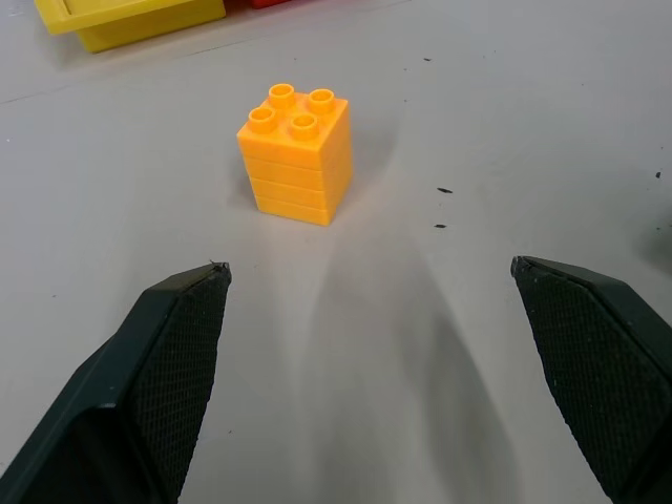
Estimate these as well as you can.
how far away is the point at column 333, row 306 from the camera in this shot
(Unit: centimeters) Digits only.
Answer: 14.4
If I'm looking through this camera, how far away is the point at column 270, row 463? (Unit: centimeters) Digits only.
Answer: 11.1
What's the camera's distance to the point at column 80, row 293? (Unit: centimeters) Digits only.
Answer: 15.5
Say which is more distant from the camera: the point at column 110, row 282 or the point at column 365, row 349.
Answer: point at column 110, row 282
